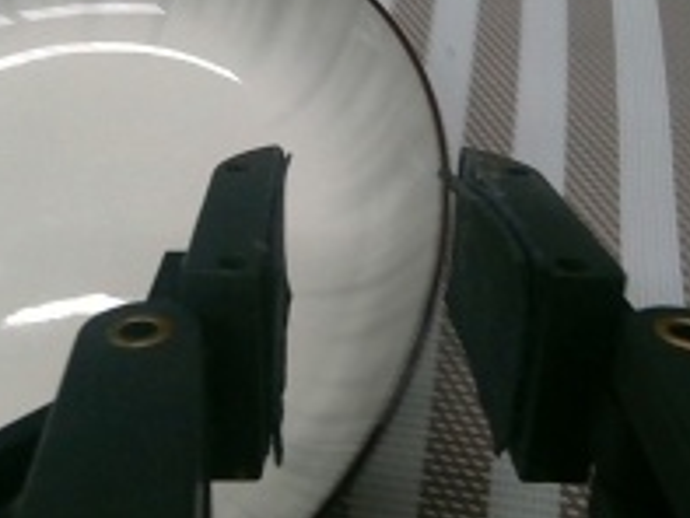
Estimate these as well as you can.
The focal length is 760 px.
lens-to-spot at pixel (x=40, y=341) distance ... 152 millimeters
nearer of the spot at pixel (x=236, y=358) and the spot at pixel (x=453, y=78) ... The spot at pixel (x=236, y=358)
depth of the spot at pixel (x=89, y=103) ... 177 millimeters
the spot at pixel (x=64, y=187) distance to camera ... 169 millimeters
depth to the spot at pixel (x=232, y=292) ... 73 millimeters
the spot at pixel (x=36, y=57) range from camera ... 177 millimeters
